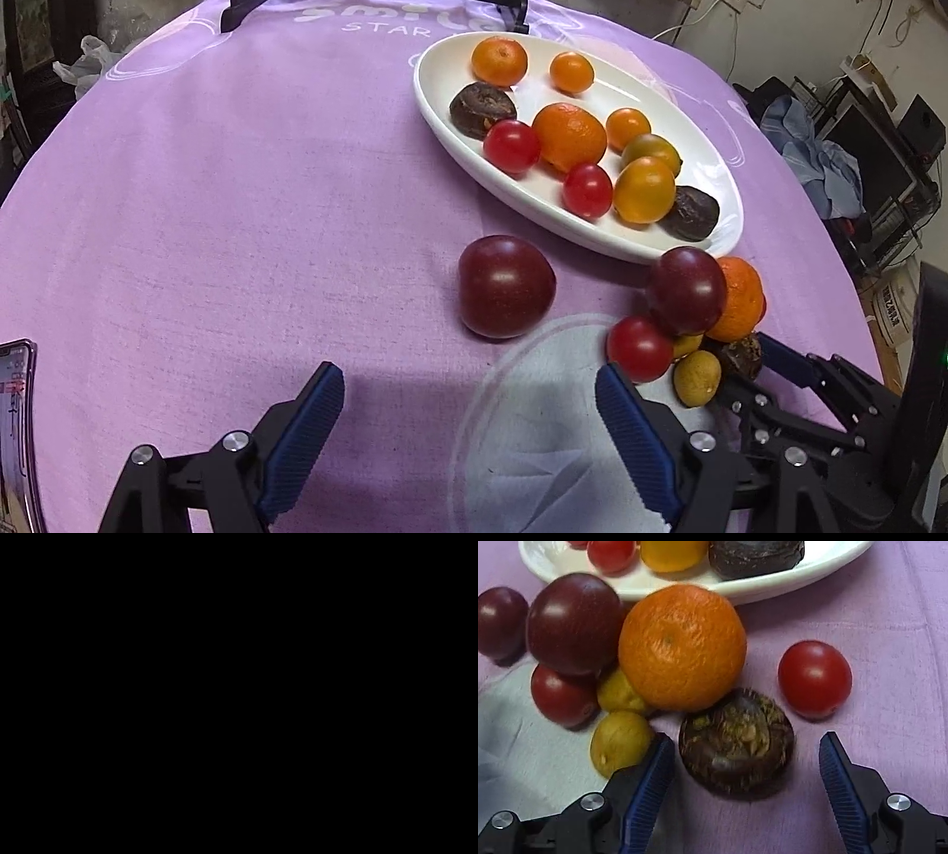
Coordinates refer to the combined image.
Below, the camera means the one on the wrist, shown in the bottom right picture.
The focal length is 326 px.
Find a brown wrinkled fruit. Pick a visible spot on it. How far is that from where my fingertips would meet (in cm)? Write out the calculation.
Where the fingertips would meet: pixel (750, 746), depth ≈ 12.9 cm
Brown wrinkled fruit: pixel (736, 742), depth ≈ 10.4 cm
Ahead = object depth - fingertip depth = 10.4 - 12.9 = -2.5 cm
Right of the fingertips ≈ -0.5 cm
Down from the fingertips ≈ -0.8 cm
Straight-line distance = sqrt(ahead^2 + right^2 + down^2) = sqrt((-2.5)^2 + (-0.5)^2 + (-0.8)^2) = 2.7 cm
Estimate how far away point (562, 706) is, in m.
0.114
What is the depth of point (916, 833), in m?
0.062
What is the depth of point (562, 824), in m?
0.063
